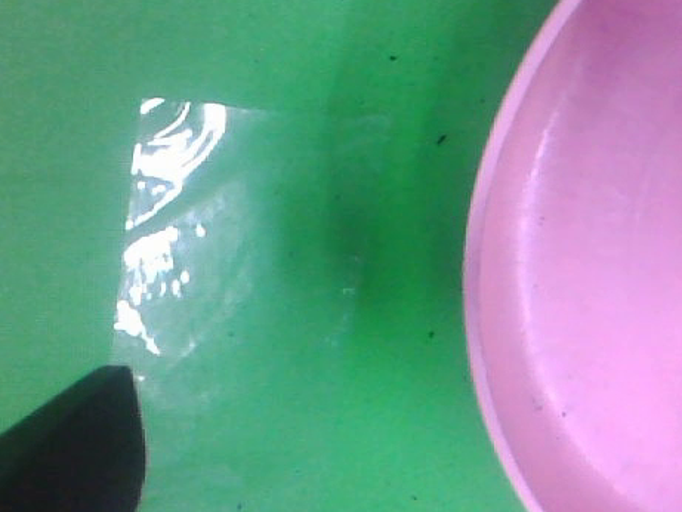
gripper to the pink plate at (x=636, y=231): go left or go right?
right
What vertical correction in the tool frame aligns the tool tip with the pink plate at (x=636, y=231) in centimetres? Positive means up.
0.2
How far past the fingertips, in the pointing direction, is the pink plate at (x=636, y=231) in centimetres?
6.9
